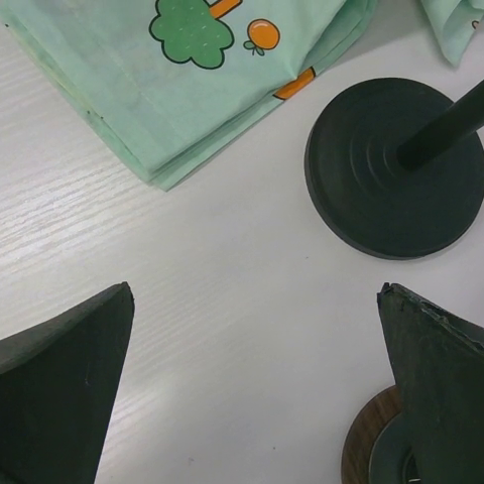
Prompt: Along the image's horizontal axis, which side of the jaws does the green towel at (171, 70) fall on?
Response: left

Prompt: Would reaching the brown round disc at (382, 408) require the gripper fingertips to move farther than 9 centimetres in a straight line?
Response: yes

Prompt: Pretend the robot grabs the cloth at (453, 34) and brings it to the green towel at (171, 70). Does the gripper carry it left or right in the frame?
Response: left

